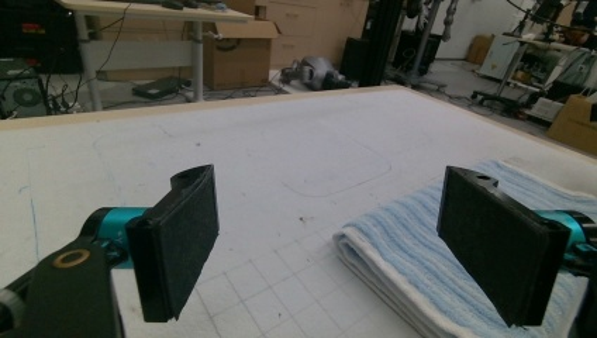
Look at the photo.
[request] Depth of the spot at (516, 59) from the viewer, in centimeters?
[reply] 339.1 cm
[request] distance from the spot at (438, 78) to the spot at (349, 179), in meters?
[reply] 4.140 m
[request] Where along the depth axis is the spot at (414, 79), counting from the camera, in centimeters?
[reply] 359.2 cm
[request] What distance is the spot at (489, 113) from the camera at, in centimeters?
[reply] 307.8 cm
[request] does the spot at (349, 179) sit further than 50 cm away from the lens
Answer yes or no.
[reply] no
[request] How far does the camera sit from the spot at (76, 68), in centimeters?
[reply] 221.4 cm
